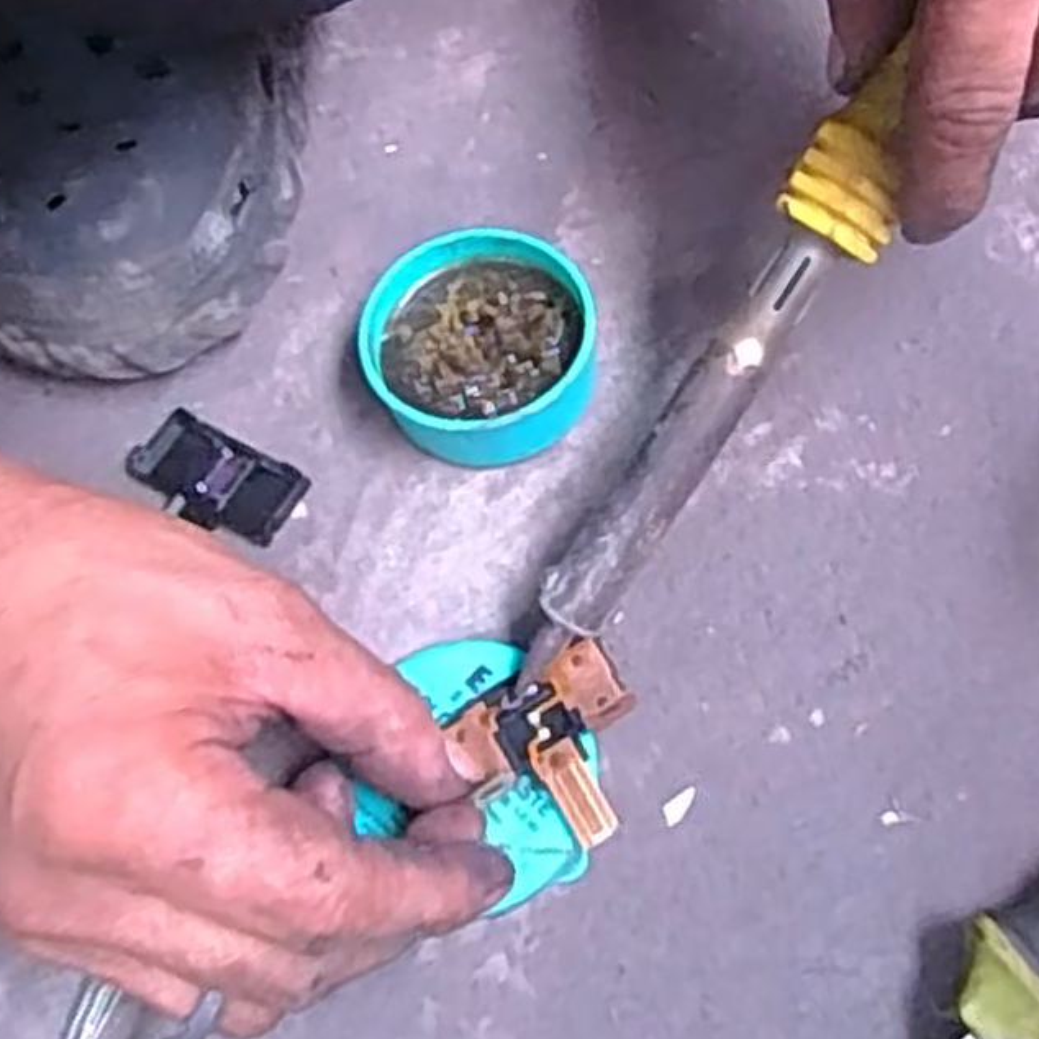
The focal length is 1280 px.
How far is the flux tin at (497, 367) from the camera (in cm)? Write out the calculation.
Opposite edges: (352, 347), (596, 347)
Actual span ~ 6.7 cm
Span in pixels = 596 - 352 = 244 px
Distance = focal length * actual span / span in pixels = 1280 * 6.7 / 244 = 35.1 cm
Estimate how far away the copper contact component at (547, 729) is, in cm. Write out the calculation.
Opposite edges: (582, 634), (582, 849)
Actual span ~ 5.1 cm
Span in pixels = 849 - 634 = 215 px
Distance = focal length * actual span / span in pixels = 1280 * 5.1 / 215 = 30.4 cm
